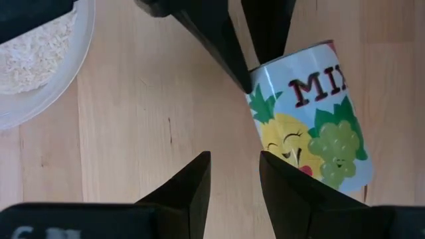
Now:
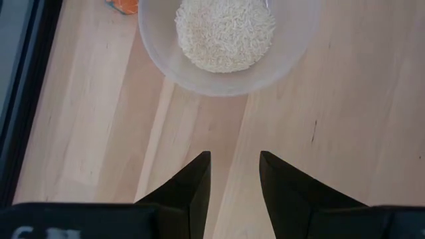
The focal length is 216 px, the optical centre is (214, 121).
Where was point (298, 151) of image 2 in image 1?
[158, 160]
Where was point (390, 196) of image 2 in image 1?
hidden
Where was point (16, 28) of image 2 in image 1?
out of view
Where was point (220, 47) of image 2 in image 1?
[11, 58]
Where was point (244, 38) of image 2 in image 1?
[40, 39]
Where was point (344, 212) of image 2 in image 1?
on the gripper
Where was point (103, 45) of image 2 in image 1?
out of view
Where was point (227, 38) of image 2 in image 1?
[17, 44]
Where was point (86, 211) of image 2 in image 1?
on the gripper
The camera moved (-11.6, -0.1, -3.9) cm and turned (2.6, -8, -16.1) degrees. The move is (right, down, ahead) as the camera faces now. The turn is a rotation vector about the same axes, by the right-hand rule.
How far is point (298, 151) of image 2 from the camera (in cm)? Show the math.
Match in image 1: (158, 160)
Lens distortion: small
Corrected for the turn = (158, 160) rotated by (-2.6, 8, 16.1) degrees = (179, 156)
Parallax in x = 179 - 298 = -119 px
Pixels from centre = 179 - 214 = -35 px
Depth = (focal length * move right - pixels from centre * move ahead) / parallax = (216 * (-11.6) - (-35) * (-3.9)) / (-119) = (-2505.6 - 136.5) / (-119) = -2642.1 / (-119) = 22.2 cm
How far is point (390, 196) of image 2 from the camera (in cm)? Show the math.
Match in image 1: hidden, so can't triangulate
Depth ~ 21.1 cm
